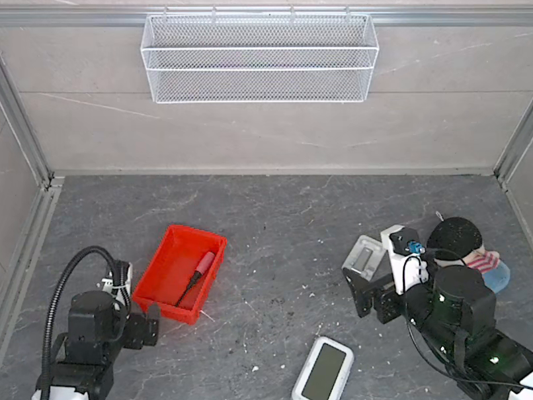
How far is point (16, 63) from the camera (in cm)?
103.1
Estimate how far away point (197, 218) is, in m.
1.144
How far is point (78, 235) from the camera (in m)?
1.117
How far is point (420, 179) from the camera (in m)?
1.230
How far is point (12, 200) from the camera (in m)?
1.147
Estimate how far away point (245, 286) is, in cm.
102.8
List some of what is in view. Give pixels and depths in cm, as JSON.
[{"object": "plush doll black hat", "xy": [453, 236], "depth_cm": 100.0}, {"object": "white wire mesh basket", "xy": [181, 66], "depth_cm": 95.9}]
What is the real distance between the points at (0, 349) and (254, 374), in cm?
50.6
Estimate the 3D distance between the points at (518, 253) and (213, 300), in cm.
69.5
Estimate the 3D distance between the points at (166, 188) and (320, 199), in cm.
38.5
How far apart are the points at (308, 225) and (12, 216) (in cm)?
70.4
